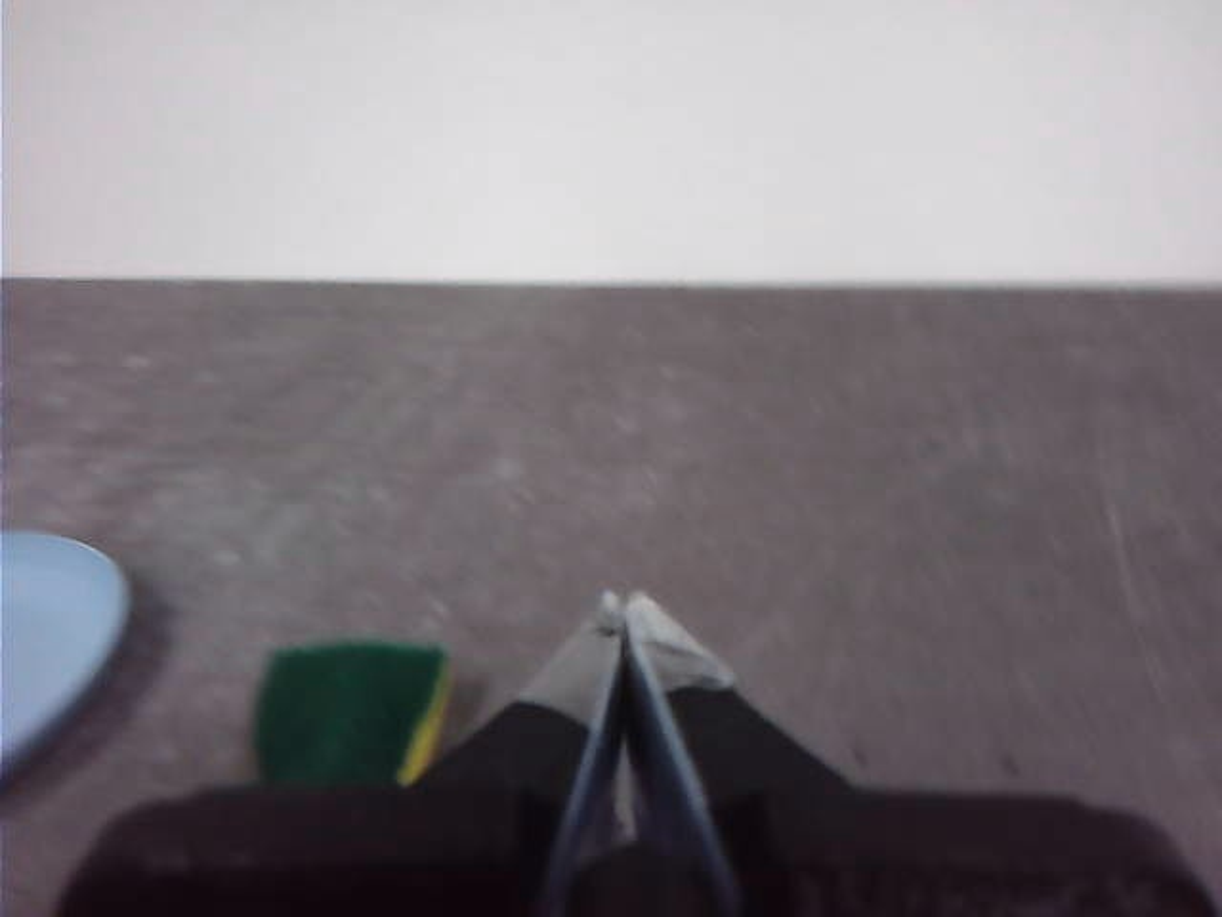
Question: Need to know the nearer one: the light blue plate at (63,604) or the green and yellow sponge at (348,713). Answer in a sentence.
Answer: The light blue plate at (63,604) and the green and yellow sponge at (348,713) differ in depth, and the closer of them is the green and yellow sponge.

